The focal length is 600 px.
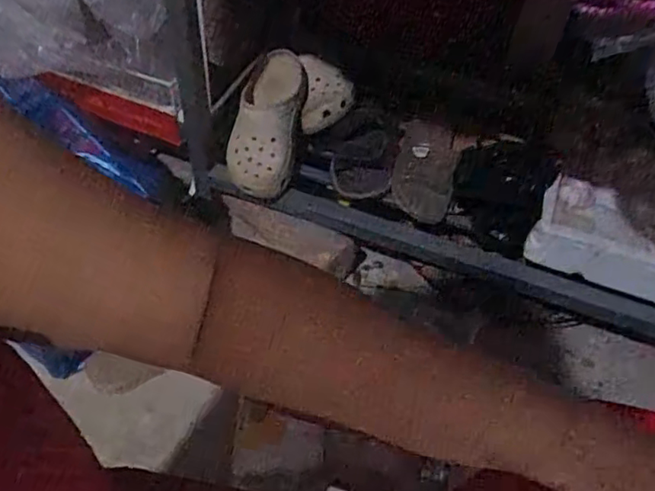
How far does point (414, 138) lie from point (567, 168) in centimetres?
23.5

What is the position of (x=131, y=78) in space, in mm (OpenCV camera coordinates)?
(-306, -260, 927)

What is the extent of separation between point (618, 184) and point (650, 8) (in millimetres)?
482

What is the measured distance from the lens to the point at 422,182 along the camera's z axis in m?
0.92

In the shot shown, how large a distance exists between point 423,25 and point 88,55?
49.8cm

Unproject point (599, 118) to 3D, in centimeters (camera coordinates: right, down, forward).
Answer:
(37.0, -17.2, 80.9)

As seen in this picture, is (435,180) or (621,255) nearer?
(621,255)

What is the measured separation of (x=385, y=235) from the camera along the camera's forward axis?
0.93 metres

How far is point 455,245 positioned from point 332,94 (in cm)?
31.9

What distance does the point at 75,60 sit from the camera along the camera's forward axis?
0.91m

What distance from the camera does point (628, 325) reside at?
0.87 meters

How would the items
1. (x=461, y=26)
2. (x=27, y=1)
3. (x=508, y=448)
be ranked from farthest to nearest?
(x=27, y=1), (x=461, y=26), (x=508, y=448)

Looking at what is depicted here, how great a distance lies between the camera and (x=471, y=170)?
35.49 inches

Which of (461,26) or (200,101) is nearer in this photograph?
(461,26)

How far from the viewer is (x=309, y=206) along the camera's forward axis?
36.62 inches

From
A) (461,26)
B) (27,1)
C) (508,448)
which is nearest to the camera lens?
(508,448)

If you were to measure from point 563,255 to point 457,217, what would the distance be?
0.16 m

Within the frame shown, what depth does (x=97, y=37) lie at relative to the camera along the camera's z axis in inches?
34.11

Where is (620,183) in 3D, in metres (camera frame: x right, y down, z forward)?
(0.436, -0.093, 0.887)

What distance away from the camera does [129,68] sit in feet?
2.93

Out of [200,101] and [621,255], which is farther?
[200,101]

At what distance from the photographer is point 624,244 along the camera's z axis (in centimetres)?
78.9

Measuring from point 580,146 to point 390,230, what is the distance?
301 mm
